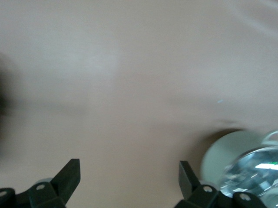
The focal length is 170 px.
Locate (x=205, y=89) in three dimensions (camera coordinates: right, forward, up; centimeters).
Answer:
(19.9, 51.1, 5.0)

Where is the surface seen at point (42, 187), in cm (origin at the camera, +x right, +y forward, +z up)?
(-6.1, 10.4, -5.1)

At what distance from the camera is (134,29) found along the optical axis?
0.489 meters

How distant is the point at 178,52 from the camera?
496mm

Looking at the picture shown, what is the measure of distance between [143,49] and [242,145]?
1.218 feet

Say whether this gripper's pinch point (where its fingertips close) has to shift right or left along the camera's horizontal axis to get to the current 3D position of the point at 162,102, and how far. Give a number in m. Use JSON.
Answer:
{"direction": "right", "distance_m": 0.079}

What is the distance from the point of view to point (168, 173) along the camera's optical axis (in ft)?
1.820

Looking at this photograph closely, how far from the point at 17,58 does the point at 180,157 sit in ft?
1.952

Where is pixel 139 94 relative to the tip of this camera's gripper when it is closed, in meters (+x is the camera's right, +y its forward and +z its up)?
(0.007, 0.354, 0.095)

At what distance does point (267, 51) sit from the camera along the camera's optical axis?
0.490 m

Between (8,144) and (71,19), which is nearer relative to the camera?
(71,19)

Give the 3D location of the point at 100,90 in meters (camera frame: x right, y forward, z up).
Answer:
(-0.124, 0.518, 0.048)

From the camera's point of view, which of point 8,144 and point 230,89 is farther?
point 8,144

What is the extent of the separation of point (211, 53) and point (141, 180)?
45.9 cm

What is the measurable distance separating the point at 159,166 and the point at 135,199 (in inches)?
5.83

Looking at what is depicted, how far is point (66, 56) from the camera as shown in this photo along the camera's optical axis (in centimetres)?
50.5

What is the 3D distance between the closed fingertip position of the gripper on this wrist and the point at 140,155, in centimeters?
39.5

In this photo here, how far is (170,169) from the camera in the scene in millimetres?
553

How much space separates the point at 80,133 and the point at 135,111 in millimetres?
193

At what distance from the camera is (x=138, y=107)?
524mm

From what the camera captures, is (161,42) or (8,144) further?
(8,144)

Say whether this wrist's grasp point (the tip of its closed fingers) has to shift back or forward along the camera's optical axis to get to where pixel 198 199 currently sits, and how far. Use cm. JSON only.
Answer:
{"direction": "back", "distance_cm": 7.0}

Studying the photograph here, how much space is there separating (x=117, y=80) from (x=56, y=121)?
0.238 meters

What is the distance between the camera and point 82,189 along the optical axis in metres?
0.571

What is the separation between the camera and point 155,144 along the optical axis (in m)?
0.541
